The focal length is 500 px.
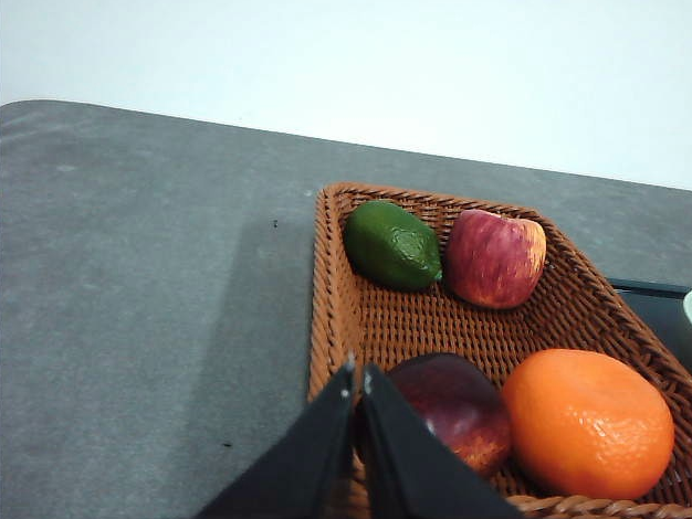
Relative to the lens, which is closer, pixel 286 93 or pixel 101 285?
pixel 101 285

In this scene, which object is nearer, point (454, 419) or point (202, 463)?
point (454, 419)

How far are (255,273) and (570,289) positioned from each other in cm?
23.3

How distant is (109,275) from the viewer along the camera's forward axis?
1.190 feet

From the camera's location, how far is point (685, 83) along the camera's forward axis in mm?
697

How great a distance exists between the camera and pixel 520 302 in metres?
0.356

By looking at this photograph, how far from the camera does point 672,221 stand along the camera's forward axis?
65.1 cm

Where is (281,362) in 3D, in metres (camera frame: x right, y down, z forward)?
(-0.040, 0.064, 0.312)

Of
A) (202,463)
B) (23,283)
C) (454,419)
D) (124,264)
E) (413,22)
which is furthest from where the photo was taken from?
(413,22)

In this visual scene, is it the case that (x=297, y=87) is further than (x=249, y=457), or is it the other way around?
(x=297, y=87)

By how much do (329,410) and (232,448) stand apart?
6.91 inches

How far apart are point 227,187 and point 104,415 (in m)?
0.305

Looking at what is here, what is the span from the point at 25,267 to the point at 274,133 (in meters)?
0.415

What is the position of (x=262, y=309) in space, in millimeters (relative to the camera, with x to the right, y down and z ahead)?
(-58, 35, 354)

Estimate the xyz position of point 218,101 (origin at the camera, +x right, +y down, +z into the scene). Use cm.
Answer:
(-17.1, -21.3, 68.3)

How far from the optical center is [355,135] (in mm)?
716

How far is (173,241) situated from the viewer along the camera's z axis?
1.363ft

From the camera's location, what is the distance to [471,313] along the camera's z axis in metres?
0.373

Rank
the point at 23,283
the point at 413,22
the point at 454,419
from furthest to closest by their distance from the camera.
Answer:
the point at 413,22, the point at 23,283, the point at 454,419

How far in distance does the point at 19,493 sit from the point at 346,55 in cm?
59.1

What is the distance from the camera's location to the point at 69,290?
1.118 feet

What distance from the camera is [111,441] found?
0.813 ft
